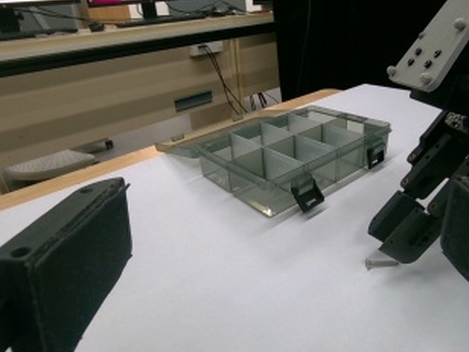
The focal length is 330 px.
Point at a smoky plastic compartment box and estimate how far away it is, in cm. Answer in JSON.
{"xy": [279, 157], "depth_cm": 34.1}
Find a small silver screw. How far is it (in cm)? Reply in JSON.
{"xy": [372, 264], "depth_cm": 24.5}
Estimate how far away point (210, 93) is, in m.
1.598
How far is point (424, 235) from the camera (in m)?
0.218
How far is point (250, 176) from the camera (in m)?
0.308
